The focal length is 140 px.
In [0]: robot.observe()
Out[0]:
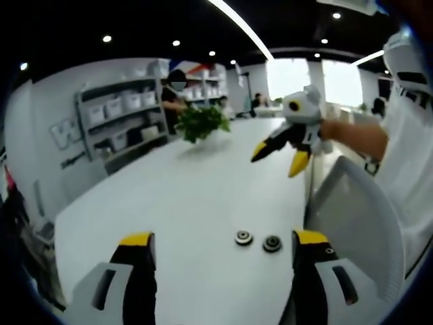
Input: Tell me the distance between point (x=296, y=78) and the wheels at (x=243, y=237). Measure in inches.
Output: Around 196.0 inches.
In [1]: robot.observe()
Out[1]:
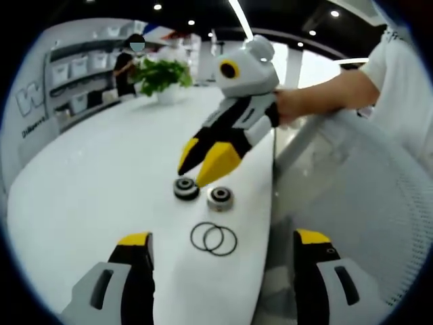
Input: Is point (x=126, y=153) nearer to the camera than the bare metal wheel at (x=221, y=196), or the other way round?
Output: The bare metal wheel at (x=221, y=196).
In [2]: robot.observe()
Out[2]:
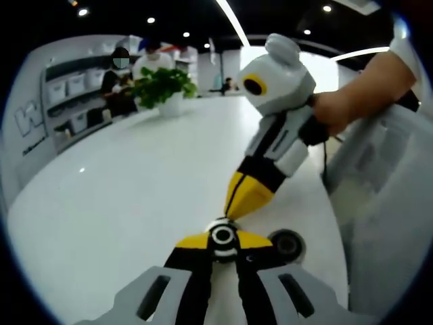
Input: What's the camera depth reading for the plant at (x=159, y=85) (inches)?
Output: Around 22.5 inches.
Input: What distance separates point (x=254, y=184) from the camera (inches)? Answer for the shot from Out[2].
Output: Around 4.6 inches.
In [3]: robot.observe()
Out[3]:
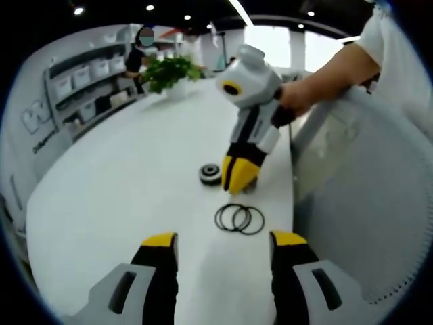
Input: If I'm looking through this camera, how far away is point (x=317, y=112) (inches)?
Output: Around 9.7 inches.
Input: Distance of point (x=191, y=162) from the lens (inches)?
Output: Around 11.5 inches.
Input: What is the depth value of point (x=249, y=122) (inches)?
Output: Around 7.9 inches.
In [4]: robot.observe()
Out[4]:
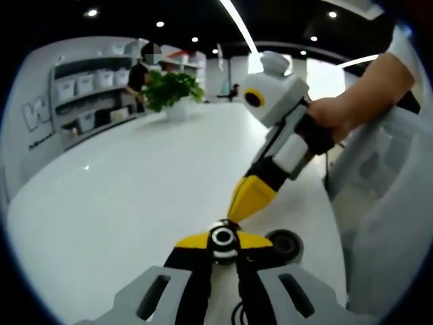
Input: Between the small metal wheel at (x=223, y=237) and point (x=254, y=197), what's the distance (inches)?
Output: Around 1.8 inches.
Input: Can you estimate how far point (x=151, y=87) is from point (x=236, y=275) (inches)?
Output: Around 30.8 inches.
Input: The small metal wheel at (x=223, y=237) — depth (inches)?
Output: Around 4.7 inches.
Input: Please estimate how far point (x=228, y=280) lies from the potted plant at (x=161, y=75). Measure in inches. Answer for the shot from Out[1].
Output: Around 33.7 inches.
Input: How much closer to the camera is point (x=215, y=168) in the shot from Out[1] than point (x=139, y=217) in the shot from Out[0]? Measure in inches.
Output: 11.8 inches.
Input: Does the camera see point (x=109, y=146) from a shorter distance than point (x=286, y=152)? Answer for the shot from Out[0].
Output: No.
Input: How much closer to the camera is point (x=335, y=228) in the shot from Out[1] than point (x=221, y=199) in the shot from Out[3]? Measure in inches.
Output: 3.6 inches.
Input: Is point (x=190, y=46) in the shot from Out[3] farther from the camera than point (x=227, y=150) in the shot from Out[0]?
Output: Yes.
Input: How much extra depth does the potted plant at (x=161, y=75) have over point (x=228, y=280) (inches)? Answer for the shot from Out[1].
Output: Around 19.4 inches.
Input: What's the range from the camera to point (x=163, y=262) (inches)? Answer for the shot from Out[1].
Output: Around 5.4 inches.
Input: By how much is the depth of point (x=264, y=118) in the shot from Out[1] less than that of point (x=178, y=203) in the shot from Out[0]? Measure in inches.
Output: 13.9 inches.
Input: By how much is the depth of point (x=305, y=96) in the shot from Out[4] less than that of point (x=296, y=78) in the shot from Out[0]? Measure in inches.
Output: 133.3 inches.
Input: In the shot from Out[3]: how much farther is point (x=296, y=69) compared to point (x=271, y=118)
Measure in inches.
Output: Around 120.5 inches.
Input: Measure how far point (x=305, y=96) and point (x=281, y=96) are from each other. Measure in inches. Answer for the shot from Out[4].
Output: Around 1.3 inches.
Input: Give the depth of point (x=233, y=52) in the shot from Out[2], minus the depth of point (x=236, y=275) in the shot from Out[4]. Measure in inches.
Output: 139.3 inches.
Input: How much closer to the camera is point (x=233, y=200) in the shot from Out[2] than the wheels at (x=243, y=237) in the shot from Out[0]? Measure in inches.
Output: 6.6 inches.
